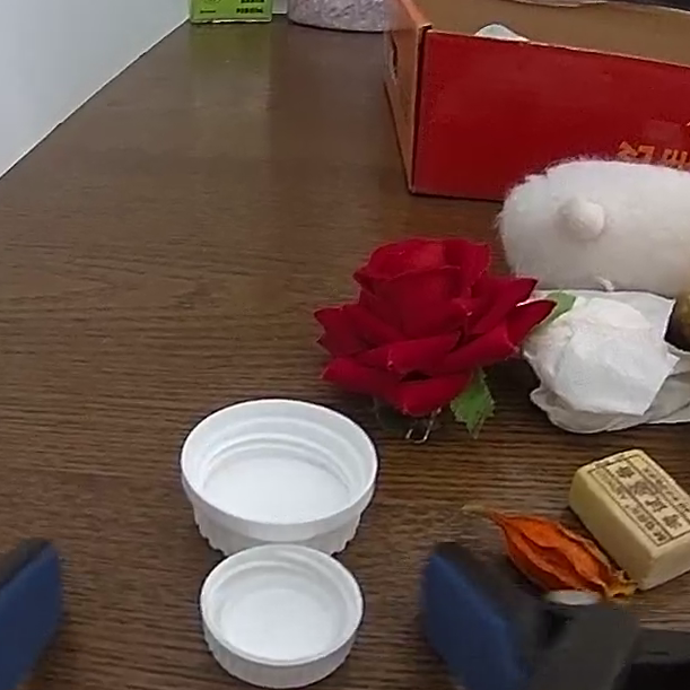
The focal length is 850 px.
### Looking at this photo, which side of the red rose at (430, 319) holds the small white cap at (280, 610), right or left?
Left

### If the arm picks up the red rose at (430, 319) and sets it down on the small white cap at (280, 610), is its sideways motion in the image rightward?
No

